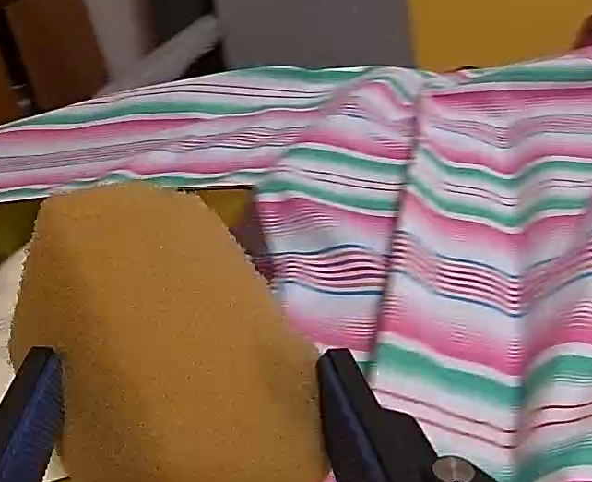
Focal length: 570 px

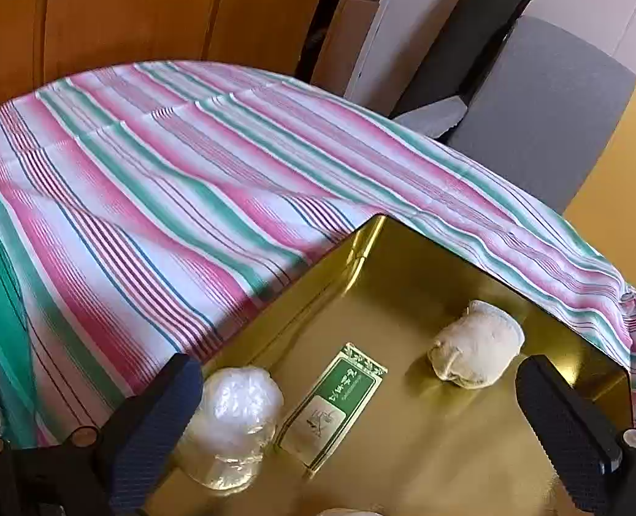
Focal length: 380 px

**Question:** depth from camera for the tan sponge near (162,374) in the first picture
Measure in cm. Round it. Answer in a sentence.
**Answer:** Measured from the camera, the tan sponge near (162,374) in the first picture is 10cm away.

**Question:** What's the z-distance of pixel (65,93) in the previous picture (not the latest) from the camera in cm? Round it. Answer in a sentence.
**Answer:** From the lens, pixel (65,93) in the previous picture (not the latest) is about 130cm away.

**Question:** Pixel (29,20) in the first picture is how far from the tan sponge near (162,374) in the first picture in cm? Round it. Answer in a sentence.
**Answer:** The distance separating the tan sponge near (162,374) in the first picture and pixel (29,20) in the first picture is roughly 132cm.

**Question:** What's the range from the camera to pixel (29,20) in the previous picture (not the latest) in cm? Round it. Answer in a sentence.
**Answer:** The distance between the lens and pixel (29,20) in the previous picture (not the latest) is 115cm.

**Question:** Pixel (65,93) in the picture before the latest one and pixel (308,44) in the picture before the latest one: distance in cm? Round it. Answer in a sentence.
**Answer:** The distance from pixel (65,93) in the picture before the latest one to pixel (308,44) in the picture before the latest one is 67cm.

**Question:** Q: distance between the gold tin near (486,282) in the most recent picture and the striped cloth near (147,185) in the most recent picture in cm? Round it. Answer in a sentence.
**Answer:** The gold tin near (486,282) in the most recent picture and the striped cloth near (147,185) in the most recent picture sit about 31cm from each other.

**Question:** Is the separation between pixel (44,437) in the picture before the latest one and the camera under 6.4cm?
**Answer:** No.

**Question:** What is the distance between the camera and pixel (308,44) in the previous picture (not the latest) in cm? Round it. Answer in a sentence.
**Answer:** The depth of pixel (308,44) in the previous picture (not the latest) is 100cm.

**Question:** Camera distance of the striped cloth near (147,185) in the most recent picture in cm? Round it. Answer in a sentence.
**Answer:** The camera is separated from the striped cloth near (147,185) in the most recent picture by 31cm.

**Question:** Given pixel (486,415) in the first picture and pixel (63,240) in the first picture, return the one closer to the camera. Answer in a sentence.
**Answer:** Looking at pixel (486,415) in the first picture and pixel (63,240) in the first picture, what sits nearer the lens is pixel (63,240) in the first picture.

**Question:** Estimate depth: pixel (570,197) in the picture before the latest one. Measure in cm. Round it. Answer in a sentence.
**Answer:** The depth of pixel (570,197) in the picture before the latest one is 32cm.

